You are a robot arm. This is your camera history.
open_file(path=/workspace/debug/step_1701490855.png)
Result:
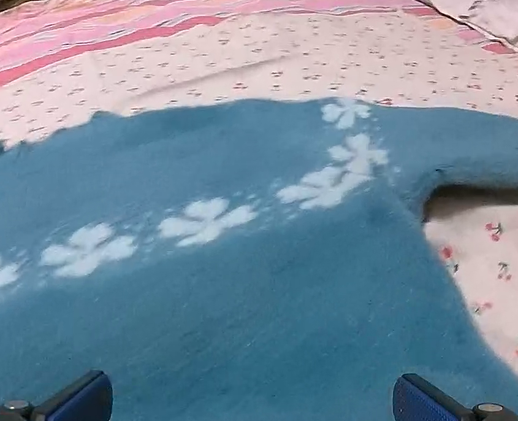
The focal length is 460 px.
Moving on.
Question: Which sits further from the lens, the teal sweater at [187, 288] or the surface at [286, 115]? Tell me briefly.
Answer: The surface at [286, 115] lies farther out.

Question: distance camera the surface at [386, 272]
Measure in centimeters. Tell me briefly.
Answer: Roughly 23.3cm.

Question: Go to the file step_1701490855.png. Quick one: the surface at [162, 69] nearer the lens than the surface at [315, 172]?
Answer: No

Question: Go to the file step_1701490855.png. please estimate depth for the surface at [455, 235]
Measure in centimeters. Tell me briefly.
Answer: Maybe 27.8cm.

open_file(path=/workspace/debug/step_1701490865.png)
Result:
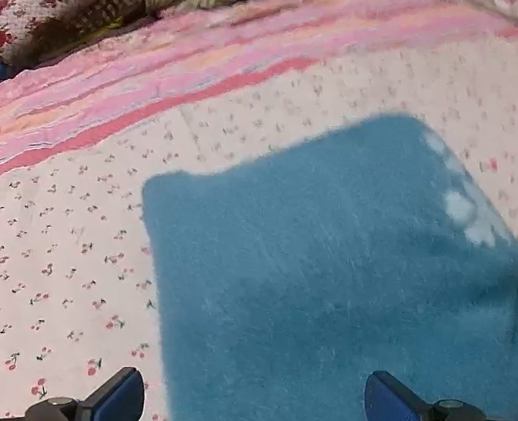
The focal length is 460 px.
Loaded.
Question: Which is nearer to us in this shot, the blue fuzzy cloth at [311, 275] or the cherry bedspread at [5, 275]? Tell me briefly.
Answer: The blue fuzzy cloth, it seems.

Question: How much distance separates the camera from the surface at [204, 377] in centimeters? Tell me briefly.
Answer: It's 19.3cm away.

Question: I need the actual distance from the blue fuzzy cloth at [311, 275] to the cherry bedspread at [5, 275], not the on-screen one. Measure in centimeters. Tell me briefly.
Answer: 32.8cm or so.

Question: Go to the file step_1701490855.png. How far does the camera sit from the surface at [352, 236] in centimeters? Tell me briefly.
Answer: Estimated at 25.0cm.

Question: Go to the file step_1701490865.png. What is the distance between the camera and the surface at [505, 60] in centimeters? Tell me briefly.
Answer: Looks like 61.0cm.

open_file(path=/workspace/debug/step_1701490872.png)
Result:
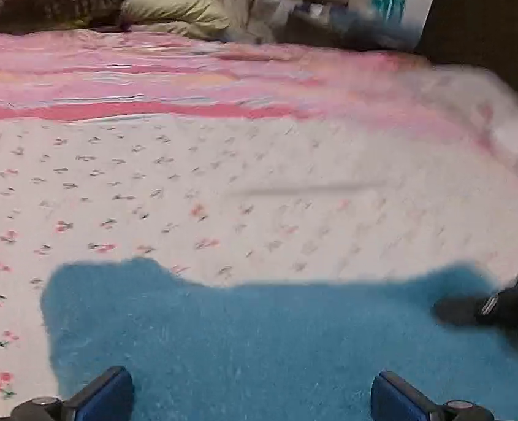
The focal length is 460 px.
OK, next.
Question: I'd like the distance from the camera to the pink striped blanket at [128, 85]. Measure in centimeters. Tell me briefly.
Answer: It's roughly 65.6cm from the lens.

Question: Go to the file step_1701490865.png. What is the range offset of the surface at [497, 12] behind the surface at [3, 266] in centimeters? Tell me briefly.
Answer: About 35.5cm further away.

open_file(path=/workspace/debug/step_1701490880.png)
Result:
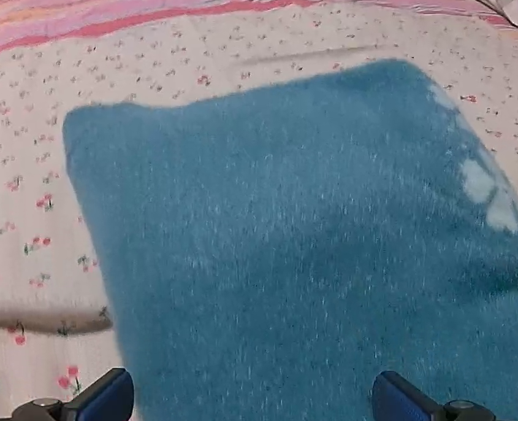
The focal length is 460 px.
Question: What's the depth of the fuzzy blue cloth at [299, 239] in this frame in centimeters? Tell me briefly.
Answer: That's 17.7cm.

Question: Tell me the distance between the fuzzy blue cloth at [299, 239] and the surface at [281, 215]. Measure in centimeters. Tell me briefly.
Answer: Estimated: 1.4cm.

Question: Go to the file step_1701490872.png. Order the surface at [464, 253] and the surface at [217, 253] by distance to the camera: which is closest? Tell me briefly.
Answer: The surface at [217, 253], I think.

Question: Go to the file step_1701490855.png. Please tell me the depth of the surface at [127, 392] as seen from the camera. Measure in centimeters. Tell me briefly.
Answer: Roughly 18.2cm from the viewpoint.

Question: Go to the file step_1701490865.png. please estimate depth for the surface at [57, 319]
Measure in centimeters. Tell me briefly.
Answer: Looks like 33.7cm.

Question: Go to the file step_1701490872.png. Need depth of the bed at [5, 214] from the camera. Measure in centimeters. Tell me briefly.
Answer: Close to 33.1cm.

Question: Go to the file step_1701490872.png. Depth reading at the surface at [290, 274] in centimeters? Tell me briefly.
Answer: About 33.8cm.

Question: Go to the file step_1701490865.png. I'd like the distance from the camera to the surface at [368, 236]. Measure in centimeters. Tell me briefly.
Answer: It's about 23.6cm away.

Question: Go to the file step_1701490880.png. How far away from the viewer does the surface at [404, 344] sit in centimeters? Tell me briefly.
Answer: About 16.0cm from the camera.

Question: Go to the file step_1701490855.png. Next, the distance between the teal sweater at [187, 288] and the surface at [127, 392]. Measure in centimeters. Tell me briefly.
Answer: About 6.2cm, straight-line.

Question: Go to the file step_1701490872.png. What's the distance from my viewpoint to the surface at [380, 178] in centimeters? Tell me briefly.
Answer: I'd estimate 54.2cm.

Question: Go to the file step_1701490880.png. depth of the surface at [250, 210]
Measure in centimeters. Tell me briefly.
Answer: About 18.6cm.

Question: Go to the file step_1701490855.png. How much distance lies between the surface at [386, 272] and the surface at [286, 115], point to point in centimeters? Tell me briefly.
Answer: About 15.9cm, straight-line.

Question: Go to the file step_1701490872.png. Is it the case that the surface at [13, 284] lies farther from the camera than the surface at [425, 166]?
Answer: No

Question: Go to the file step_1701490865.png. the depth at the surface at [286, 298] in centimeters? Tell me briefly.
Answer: Close to 21.6cm.

